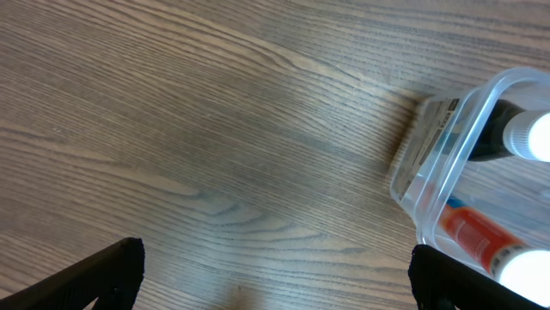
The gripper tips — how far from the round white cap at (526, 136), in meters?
Looks like 0.165 meters.
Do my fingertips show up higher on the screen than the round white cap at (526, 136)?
No.
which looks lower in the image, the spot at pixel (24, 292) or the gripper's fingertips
The spot at pixel (24, 292) is lower in the image.
